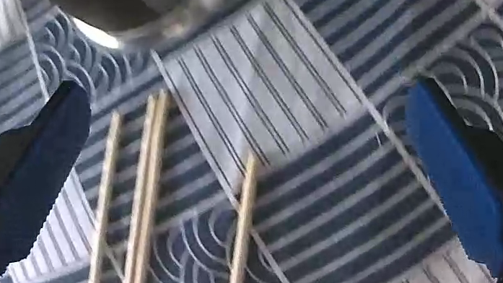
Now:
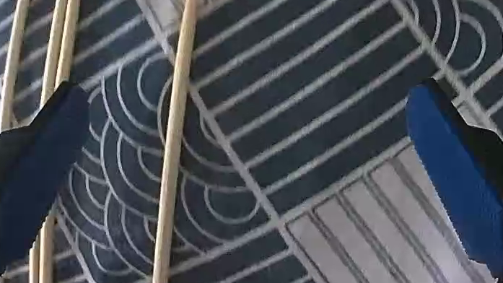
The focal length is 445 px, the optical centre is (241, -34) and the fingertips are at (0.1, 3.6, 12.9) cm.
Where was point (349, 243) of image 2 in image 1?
out of view
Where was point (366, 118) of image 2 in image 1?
[385, 252]
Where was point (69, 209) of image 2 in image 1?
out of view
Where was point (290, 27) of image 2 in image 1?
[330, 186]
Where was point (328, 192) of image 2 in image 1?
out of view
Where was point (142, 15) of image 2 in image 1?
[213, 173]
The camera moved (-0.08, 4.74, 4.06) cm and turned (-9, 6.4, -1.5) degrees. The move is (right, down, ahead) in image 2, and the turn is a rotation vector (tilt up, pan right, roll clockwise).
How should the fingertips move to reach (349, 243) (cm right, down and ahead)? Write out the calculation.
Same point in image 1: out of view, so can't triangulate
Estimated depth: about 12.0 cm
Right of the camera: about 3.5 cm
Down from the camera: about 8.9 cm
From the fingertips = (right, down, depth) - fingertips = (3.5, 8.9, 12.0) - (0.1, 3.6, 12.9) = (3.4, 5.3, -0.9) cm
Between the fingers? no
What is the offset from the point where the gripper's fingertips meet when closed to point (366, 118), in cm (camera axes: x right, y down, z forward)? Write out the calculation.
Same point in image 1: (385, 252)
Lens distortion: too large to triangulate
Estimated depth: about 13.4 cm
Right of the camera: about 4.1 cm
Down from the camera: about 4.9 cm
From the fingertips = (right, down, depth) - fingertips = (4.1, 4.9, 13.4) - (0.1, 3.6, 12.9) = (4.0, 1.3, 0.5) cm
Between the fingers? maybe
